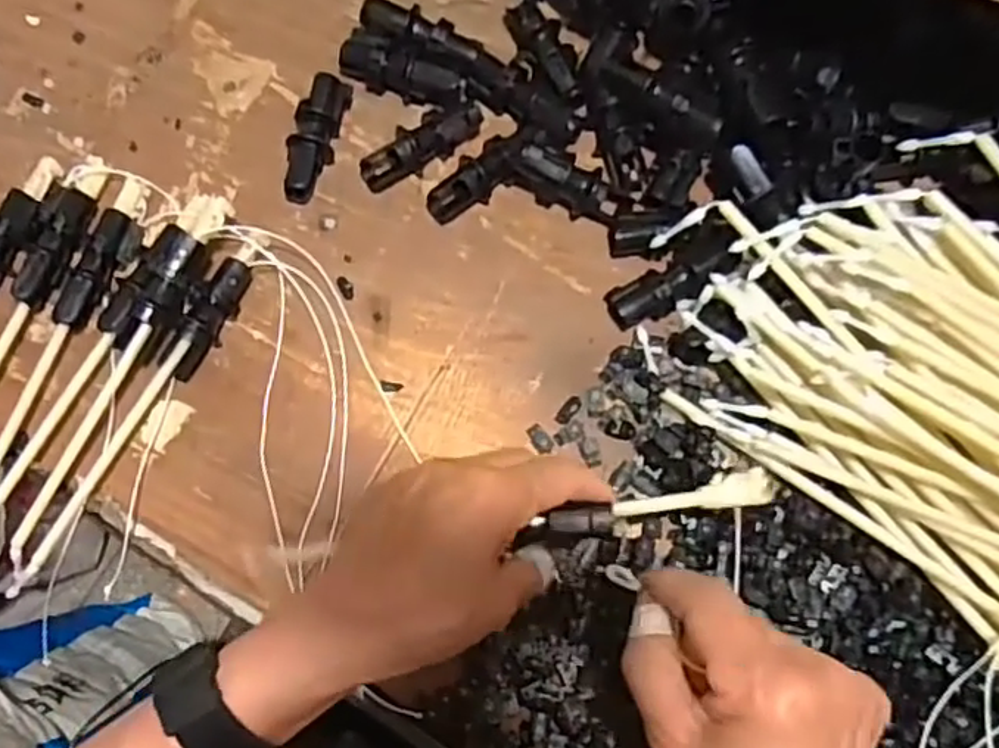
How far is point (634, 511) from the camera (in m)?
0.34
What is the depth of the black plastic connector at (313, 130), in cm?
45.4
